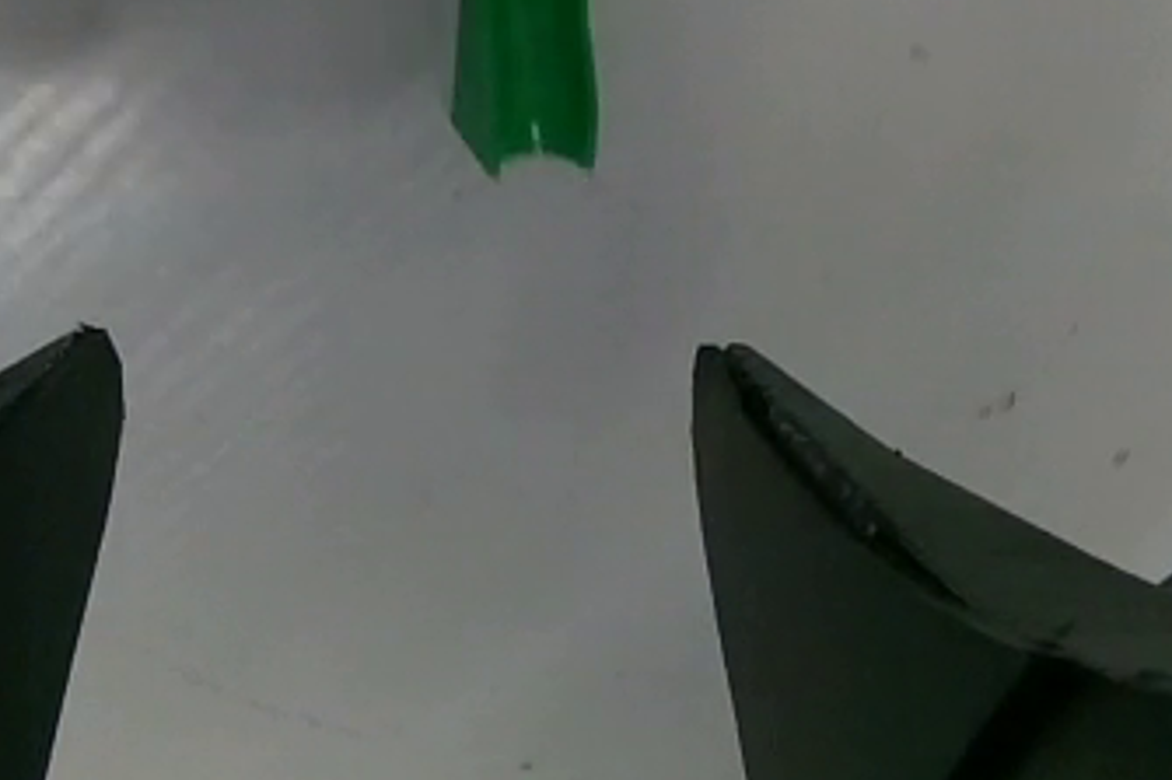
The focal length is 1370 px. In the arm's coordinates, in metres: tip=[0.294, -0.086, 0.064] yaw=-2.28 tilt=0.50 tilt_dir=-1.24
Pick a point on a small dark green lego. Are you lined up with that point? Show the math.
Small dark green lego: pixel (526, 99)
Spot straight below the gripper: (312, 153)
Error right in the image: about 0.029 m
Error up in the image: about 0.011 m
Image right, in the arm's axes = (cos(yaw), sin(yaw)) = (cos(-2.28), sin(-2.28)) = (-0.651, -0.759)
Image up, in the arm's axes = (-sin(yaw), cos(yaw)) = (0.759, -0.651)
Move = error right * image right + error up * image up = 0.029 * (-0.651, -0.759) + 0.011 * (0.759, -0.651) = (-0.011, -0.029) m
Target = tip + move = (0.294, -0.086) + (-0.011, -0.029) = (0.283, -0.115) m
Length of the move = sqrt((-0.011)^2 + (-0.029)^2) = 0.031 m
Lined up (within 0.02 m)? 0.031 >= 0.02, so no
